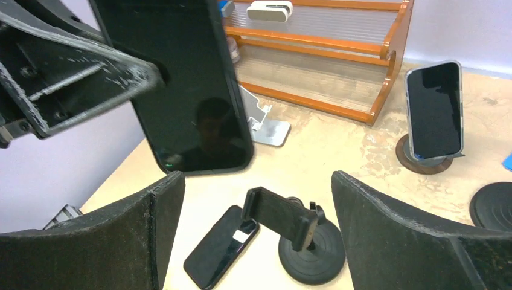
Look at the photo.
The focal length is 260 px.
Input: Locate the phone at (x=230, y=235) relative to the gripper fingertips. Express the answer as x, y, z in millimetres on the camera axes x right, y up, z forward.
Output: -55, -145, 336
